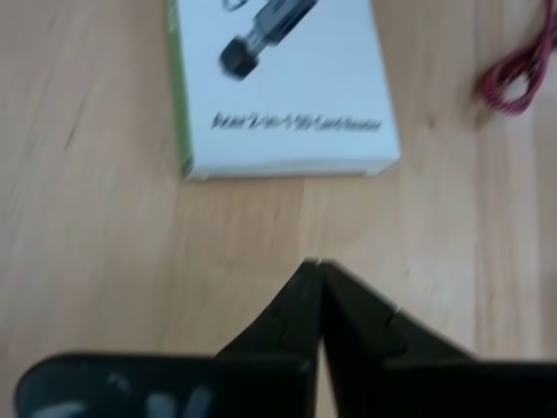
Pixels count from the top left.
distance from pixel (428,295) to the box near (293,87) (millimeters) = 107
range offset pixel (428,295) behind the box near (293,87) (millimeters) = 23
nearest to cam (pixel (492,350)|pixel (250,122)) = pixel (250,122)
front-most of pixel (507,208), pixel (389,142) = pixel (389,142)
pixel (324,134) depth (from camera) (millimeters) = 142
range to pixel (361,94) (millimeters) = 160
